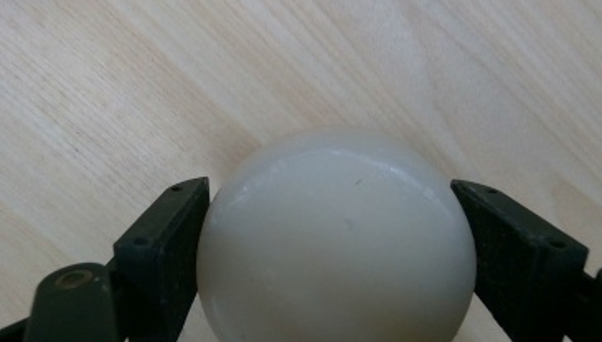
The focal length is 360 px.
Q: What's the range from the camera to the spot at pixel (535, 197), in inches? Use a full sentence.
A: From where the picture was taken, the spot at pixel (535, 197) is about 5.3 inches away.
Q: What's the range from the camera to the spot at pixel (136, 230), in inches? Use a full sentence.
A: The camera sees the spot at pixel (136, 230) at a depth of 2.8 inches.
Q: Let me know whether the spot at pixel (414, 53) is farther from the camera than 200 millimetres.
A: No
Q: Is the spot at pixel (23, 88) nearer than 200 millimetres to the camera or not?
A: Yes
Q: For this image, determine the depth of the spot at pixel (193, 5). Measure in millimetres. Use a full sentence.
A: The camera is separated from the spot at pixel (193, 5) by 123 millimetres.
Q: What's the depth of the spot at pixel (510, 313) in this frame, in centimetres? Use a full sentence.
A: The spot at pixel (510, 313) is at a depth of 7.4 centimetres.
